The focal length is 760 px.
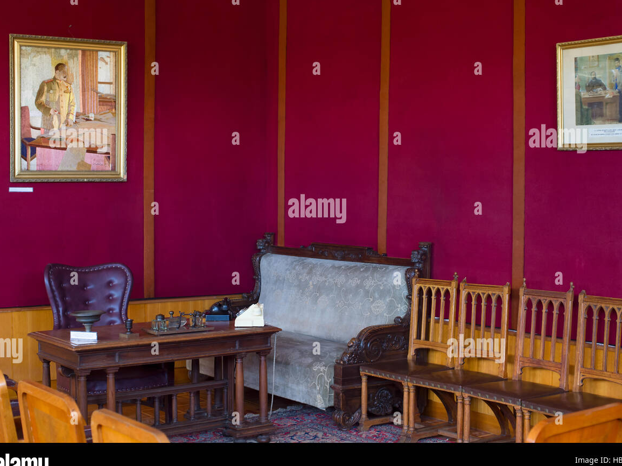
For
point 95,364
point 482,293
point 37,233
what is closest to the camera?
point 95,364

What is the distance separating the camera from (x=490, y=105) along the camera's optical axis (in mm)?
5382

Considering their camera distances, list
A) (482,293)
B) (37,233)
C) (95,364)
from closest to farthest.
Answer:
(95,364), (482,293), (37,233)

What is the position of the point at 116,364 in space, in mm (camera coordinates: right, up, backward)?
(-1119, -753, -4391)

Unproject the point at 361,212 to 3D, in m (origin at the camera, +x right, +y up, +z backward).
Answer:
(0.43, 0.17, -6.48)

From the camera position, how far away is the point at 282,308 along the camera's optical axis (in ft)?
21.9

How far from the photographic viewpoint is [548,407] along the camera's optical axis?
4.05m

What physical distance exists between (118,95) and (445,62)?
2.83 metres

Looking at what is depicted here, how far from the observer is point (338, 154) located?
22.0 ft

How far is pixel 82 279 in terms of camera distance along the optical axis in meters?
5.65

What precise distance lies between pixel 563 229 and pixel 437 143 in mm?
1276

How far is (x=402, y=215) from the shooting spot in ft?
19.9

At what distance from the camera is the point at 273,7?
24.3 feet

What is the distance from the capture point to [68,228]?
253 inches

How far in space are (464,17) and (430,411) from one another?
9.63 ft

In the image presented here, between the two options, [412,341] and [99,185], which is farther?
[99,185]

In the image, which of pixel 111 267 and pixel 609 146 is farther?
pixel 111 267

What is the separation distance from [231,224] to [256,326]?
2.43 m

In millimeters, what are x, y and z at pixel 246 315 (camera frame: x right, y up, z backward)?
(-425, -541, -5030)

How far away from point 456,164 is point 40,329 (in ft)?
11.7

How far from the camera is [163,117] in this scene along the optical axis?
6923 mm

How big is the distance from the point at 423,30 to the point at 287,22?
1.80 m

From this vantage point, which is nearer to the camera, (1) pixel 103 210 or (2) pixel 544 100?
(2) pixel 544 100
